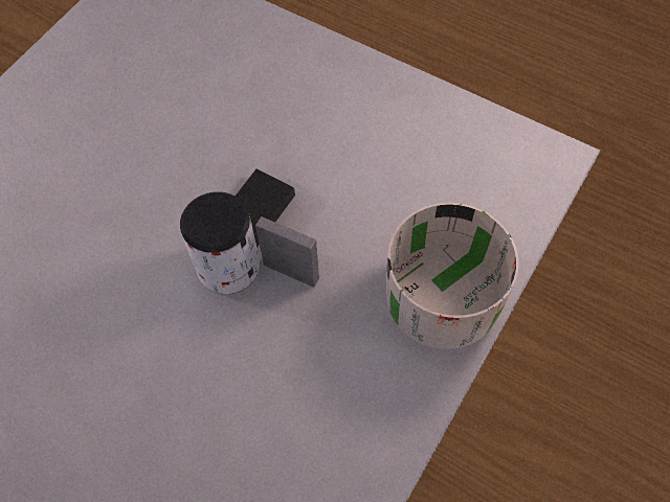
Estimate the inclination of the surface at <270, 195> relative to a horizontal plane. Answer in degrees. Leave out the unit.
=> 0
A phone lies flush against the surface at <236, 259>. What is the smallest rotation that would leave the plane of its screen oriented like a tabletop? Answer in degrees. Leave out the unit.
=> 90
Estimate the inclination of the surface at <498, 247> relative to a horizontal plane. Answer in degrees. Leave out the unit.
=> 89
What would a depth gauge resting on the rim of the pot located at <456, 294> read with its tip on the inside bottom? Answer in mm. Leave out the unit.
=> 89
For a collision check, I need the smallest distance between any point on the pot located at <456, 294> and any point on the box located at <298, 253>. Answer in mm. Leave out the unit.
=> 77
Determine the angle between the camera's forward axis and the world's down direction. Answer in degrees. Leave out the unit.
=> 28
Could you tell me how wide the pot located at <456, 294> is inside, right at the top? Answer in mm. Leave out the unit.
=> 131
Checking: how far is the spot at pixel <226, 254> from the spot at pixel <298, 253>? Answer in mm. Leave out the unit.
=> 79
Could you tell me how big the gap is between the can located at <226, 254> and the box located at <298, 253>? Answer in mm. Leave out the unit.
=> 4
